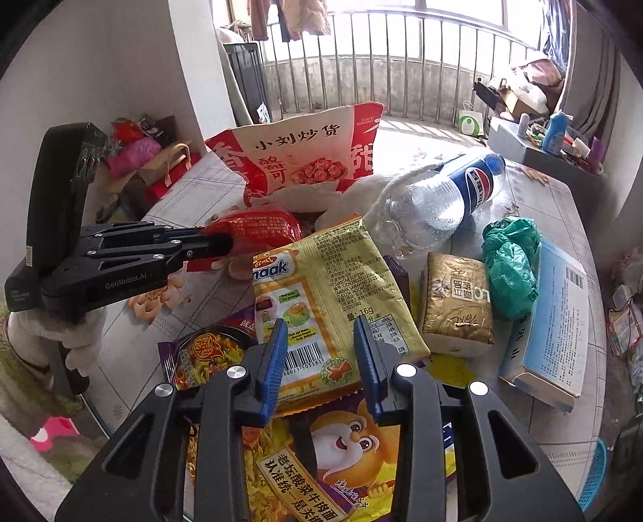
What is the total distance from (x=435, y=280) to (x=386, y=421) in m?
0.12

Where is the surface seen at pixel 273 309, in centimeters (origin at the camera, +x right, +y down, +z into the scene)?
(-2.5, 2.4, 13.4)

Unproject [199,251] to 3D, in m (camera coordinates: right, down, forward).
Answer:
(-0.085, -0.010, 0.162)

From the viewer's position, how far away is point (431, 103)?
1.68m

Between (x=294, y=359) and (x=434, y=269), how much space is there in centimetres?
12.0

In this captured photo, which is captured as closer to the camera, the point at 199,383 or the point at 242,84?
the point at 199,383

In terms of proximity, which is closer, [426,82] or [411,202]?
[411,202]

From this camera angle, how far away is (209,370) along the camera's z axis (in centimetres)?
14.8

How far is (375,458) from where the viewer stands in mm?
103

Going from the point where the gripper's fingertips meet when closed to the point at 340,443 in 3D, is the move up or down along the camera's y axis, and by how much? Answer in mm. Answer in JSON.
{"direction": "down", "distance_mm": 60}

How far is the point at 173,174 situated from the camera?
99.6 centimetres

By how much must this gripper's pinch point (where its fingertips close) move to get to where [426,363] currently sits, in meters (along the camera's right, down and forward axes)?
(0.074, 0.032, 0.021)

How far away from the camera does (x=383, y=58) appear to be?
1509mm

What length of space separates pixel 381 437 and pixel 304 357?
0.07 m

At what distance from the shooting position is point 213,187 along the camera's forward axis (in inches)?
13.66

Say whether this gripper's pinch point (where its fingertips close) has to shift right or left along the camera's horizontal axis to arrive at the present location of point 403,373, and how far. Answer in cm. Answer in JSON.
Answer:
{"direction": "right", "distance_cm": 2.7}

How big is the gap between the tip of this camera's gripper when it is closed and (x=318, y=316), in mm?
10

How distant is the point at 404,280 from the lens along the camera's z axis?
7.66 inches

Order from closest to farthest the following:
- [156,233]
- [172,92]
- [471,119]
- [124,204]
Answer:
1. [156,233]
2. [172,92]
3. [124,204]
4. [471,119]

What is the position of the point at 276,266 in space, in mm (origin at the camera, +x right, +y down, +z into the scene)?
(-25, 0, 147)

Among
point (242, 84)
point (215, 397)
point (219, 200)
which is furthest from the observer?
point (242, 84)

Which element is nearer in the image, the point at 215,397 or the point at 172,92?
the point at 215,397

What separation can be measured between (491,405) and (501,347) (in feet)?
0.44

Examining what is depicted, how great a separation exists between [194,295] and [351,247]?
6.31 inches

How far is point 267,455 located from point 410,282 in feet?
0.55

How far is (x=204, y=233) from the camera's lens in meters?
0.18

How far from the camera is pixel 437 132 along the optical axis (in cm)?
161.1
